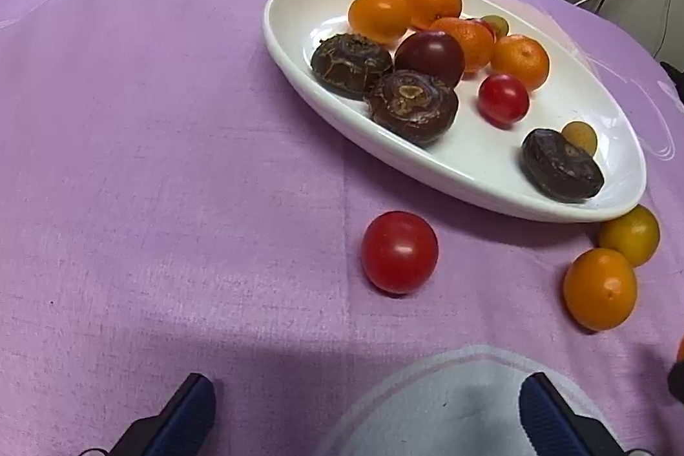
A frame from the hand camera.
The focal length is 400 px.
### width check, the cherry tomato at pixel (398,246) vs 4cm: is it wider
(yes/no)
No

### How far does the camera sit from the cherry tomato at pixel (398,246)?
About 13.6cm

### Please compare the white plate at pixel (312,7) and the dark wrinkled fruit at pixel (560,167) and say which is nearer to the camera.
The dark wrinkled fruit

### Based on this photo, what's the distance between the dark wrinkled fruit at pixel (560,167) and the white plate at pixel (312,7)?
About 18.2cm

